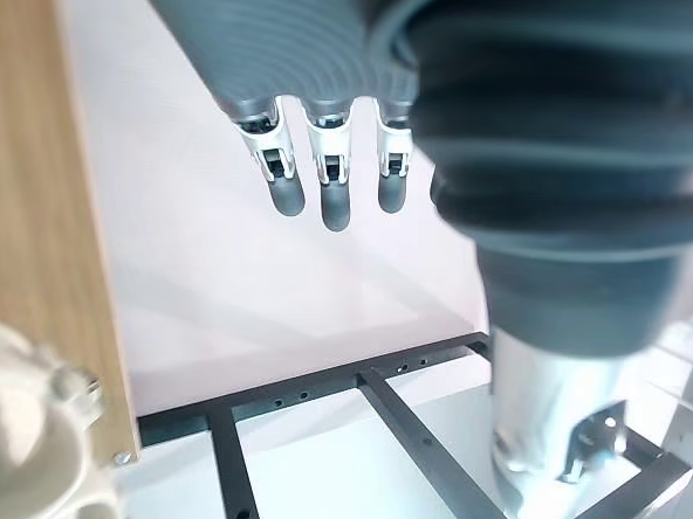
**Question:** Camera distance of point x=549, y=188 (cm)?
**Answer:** It's 4.7 cm away.

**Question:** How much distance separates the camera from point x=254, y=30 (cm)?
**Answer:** It's about 6.0 cm away.

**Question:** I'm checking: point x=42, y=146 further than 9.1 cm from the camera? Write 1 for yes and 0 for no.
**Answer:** 1

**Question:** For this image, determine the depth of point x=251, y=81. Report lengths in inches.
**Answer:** 3.0 in, roughly.

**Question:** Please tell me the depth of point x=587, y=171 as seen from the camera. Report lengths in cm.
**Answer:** 4.4 cm, roughly.

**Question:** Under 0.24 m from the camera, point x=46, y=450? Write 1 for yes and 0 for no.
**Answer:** 1

